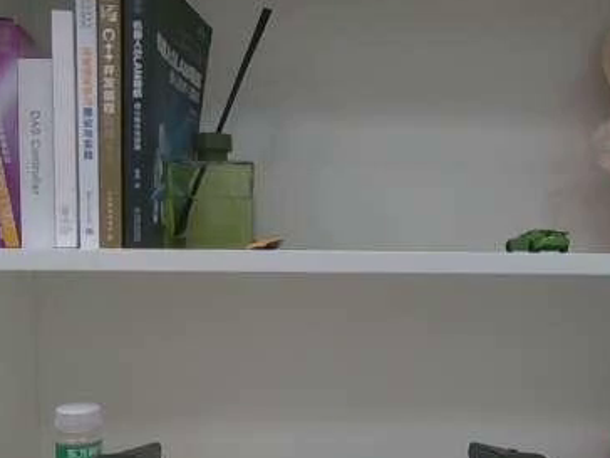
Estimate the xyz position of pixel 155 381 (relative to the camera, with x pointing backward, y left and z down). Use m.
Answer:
(-0.771, 0.180, 0.183)

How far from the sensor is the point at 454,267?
0.538 m

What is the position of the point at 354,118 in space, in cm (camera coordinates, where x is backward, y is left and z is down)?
(-80.6, -5.8, -12.9)

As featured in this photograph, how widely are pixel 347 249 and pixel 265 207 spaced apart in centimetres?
11.0

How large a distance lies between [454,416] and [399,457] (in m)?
0.085

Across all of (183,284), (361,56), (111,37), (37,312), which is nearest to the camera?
(111,37)

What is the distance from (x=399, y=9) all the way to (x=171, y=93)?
307 millimetres

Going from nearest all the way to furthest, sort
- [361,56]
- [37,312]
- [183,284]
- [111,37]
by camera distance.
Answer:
[111,37] < [183,284] < [37,312] < [361,56]

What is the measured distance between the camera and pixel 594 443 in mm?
820

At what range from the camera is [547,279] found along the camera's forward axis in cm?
82.1

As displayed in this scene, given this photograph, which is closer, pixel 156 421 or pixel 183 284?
pixel 183 284

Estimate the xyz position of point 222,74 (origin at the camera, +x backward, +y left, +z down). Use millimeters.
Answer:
(-792, 97, -178)

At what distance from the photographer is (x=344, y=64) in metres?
0.807

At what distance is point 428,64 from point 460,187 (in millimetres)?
150

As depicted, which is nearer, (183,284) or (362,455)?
(183,284)

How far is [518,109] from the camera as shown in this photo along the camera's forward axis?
32.46 inches

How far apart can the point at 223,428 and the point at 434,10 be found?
55.8 centimetres

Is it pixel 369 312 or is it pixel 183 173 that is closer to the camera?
pixel 183 173

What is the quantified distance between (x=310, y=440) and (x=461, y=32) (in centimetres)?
52.1

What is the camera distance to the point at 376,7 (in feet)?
2.661

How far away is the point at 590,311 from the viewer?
825 mm

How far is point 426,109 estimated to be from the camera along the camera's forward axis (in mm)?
814

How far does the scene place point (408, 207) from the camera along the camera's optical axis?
80.8 cm
